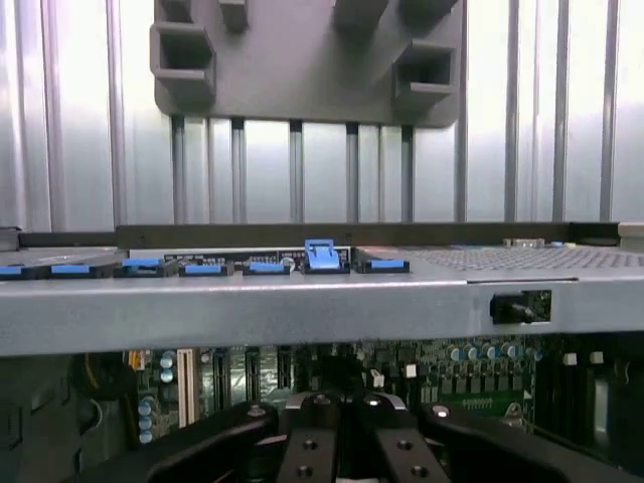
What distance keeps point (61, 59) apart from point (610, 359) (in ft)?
1.39

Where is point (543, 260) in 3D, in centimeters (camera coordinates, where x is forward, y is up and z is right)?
(17.7, -0.6, 10.0)

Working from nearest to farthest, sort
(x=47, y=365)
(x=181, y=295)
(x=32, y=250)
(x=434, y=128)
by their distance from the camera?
(x=181, y=295) → (x=47, y=365) → (x=32, y=250) → (x=434, y=128)

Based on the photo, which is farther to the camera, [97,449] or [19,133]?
[19,133]

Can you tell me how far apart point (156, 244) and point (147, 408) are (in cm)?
10.4

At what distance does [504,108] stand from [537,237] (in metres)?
0.10

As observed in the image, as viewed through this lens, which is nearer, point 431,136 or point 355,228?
point 355,228

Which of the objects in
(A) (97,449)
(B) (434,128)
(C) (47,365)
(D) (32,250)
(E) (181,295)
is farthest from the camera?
(B) (434,128)

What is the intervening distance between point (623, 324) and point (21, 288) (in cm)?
17.7

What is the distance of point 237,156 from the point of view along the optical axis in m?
0.27

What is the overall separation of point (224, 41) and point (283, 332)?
0.738 feet

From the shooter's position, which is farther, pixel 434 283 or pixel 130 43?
pixel 130 43

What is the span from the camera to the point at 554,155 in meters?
0.30

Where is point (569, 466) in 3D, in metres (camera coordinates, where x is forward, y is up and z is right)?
(0.078, -0.044, 0.049)

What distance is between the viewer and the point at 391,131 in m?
0.28

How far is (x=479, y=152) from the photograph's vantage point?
0.29m

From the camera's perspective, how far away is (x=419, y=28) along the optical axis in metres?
0.28

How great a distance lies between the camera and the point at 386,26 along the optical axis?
27.2cm

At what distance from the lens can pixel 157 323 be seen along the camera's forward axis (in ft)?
0.35

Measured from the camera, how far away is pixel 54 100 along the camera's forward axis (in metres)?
0.26

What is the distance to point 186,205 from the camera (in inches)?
10.60

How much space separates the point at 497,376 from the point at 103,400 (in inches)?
9.77

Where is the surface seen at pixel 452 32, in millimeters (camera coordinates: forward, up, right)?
(279, 152, 93)
